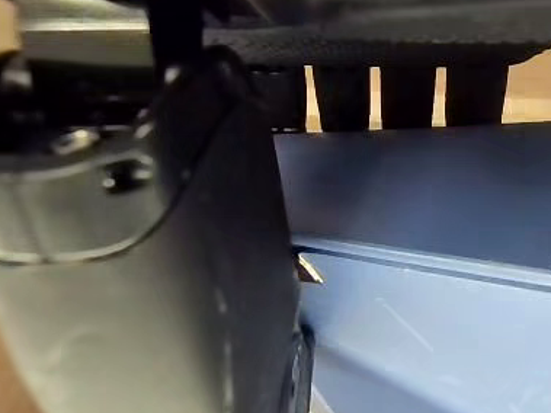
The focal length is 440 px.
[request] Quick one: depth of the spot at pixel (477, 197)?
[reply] 7.9 cm
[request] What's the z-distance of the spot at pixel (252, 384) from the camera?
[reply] 7.2 cm
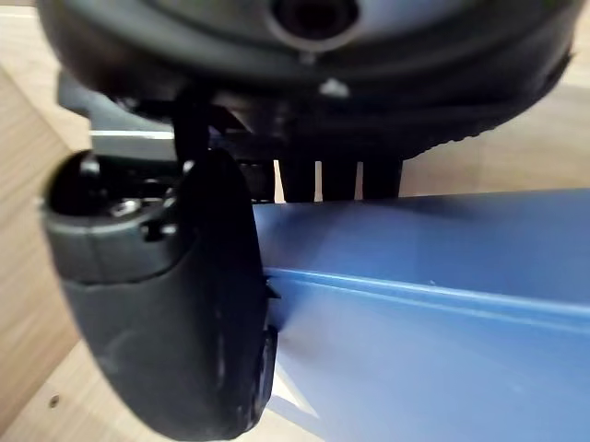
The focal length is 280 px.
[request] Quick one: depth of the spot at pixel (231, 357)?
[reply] 6.5 cm
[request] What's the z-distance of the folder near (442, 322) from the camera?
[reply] 6.5 cm
